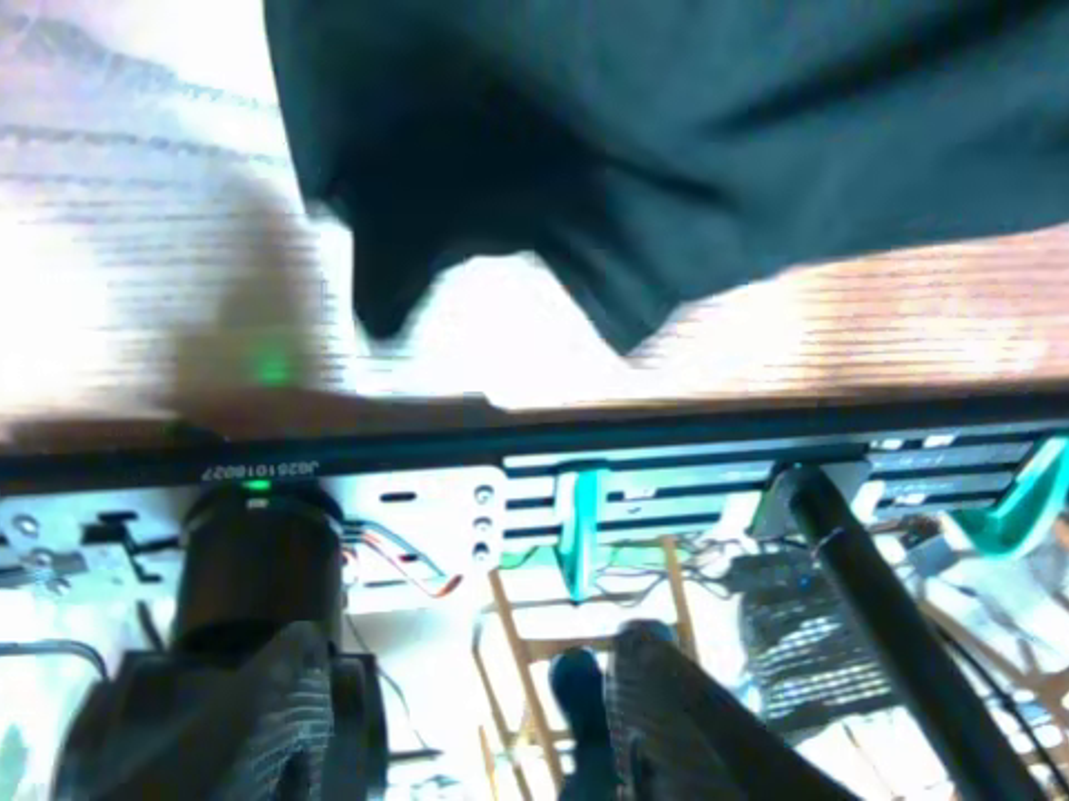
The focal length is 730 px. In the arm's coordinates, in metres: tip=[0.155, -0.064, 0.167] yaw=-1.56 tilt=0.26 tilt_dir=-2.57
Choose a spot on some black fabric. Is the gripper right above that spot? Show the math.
Black fabric: pixel (682, 143)
Spot straight below the gripper: (391, 164)
Gap right in the picture: about 0.097 m
Gap up in the picture: about 0.003 m
Picture right, in the arm's axes = (cos(yaw), sin(yaw)) = (cos(-1.56), sin(-1.56)) = (0.011, -1.000)
Picture up, in the arm's axes = (-sin(yaw), cos(yaw)) = (1.000, 0.011)
Move = gap right * picture right + gap up * picture up = 0.097 * (0.011, -1.000) + 0.003 * (1.000, 0.011) = (0.004, -0.097) m
Goal = tip + move = (0.155, -0.064) + (0.004, -0.097) = (0.159, -0.161) m
Distance to move = sqrt(0.004^2 + (-0.097)^2) = 0.097 m
Lined up (within 0.02 m)? 0.097 >= 0.02, so no
